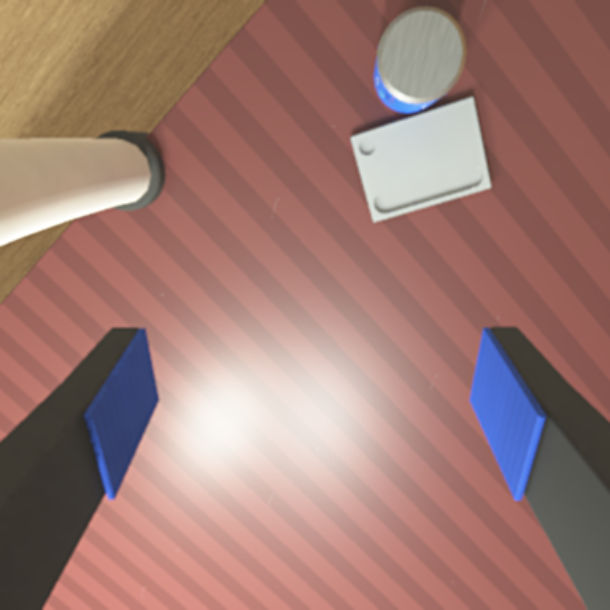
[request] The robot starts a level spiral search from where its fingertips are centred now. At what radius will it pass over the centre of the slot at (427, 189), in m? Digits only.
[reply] 0.08
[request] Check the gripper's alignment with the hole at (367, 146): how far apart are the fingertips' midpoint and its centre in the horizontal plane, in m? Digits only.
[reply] 0.06
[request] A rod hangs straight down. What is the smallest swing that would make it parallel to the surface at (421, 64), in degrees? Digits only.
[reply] 90
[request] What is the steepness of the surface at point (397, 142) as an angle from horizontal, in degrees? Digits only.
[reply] 0
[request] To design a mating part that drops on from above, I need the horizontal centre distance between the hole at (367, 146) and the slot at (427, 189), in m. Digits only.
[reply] 0.08
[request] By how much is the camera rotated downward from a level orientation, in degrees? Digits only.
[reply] 71
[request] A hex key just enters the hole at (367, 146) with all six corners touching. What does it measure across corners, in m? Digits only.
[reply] 0.02
